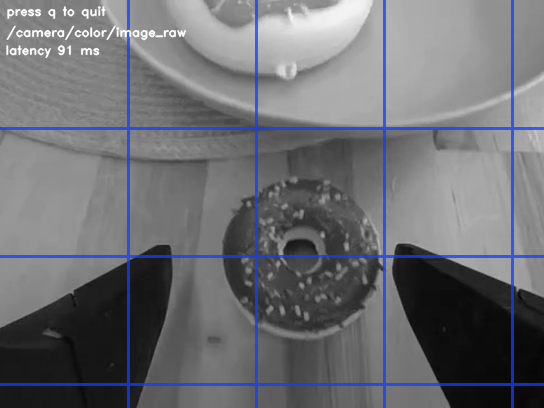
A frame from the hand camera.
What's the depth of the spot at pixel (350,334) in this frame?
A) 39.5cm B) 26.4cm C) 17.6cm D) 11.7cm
D
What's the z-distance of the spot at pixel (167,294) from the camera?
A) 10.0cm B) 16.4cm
A
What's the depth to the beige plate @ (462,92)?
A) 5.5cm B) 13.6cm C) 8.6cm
B
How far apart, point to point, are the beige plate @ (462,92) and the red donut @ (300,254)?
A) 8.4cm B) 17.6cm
A
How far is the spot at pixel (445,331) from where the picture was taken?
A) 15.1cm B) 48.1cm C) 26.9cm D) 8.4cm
D
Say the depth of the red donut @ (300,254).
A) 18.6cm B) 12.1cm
B
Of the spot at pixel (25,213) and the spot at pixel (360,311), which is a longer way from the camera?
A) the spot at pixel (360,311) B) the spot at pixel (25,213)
B
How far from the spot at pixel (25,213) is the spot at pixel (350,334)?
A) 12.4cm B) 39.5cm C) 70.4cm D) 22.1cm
A
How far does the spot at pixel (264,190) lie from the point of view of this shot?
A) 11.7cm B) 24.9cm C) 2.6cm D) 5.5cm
A
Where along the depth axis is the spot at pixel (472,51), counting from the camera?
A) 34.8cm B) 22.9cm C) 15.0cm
C
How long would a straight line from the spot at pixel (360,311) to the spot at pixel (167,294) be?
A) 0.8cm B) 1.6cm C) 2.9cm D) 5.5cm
D
